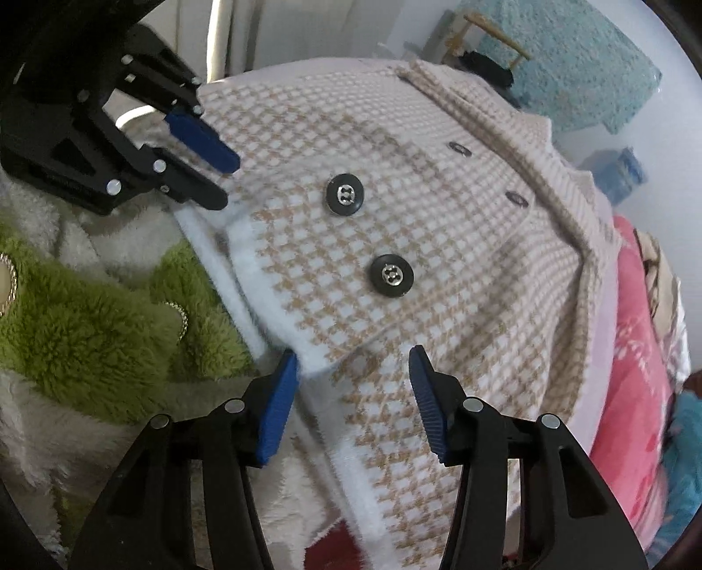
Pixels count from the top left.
measured depth of point (389, 62) = 35 cm
point (197, 437) z distance from camera = 6 cm
point (204, 329) depth from viewpoint = 13 cm
